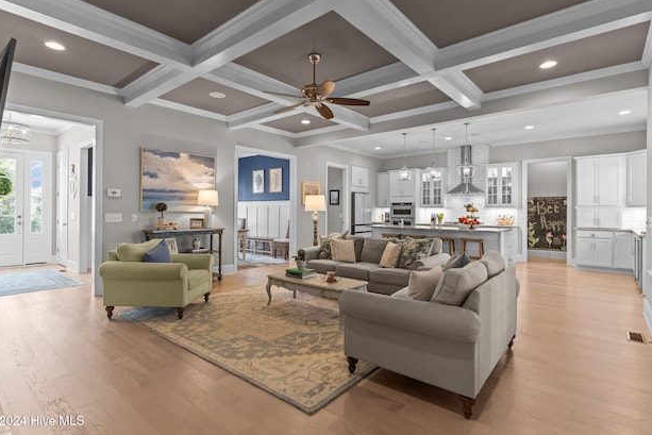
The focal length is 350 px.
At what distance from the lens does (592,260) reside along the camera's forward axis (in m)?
7.05

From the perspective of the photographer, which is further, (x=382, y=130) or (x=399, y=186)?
(x=399, y=186)

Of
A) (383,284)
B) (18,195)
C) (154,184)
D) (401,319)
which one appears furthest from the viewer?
(18,195)

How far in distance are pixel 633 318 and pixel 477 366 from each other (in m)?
3.28

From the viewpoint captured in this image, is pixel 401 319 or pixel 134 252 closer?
pixel 401 319

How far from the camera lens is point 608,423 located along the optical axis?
208cm

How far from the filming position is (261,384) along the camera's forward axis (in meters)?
2.49

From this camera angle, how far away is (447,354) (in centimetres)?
215

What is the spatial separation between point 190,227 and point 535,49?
5.43m

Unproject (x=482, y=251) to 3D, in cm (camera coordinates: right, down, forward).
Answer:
(303, 66, 682)

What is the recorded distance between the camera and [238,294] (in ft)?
16.5

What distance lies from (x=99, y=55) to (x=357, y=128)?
402 cm

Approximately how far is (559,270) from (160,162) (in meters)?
7.88

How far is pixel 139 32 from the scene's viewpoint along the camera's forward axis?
3400mm

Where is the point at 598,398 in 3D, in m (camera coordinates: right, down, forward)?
(1.81, 1.20, 2.35)

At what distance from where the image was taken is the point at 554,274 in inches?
265

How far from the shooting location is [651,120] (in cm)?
363

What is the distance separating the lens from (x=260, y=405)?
225 centimetres

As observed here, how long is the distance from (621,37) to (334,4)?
2.96 m

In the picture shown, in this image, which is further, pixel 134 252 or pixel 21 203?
pixel 21 203

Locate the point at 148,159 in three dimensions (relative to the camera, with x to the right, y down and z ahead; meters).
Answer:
(-2.81, -0.93, 5.58)

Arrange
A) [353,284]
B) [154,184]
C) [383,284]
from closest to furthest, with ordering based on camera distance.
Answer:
[353,284] → [383,284] → [154,184]

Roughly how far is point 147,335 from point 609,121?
334 inches
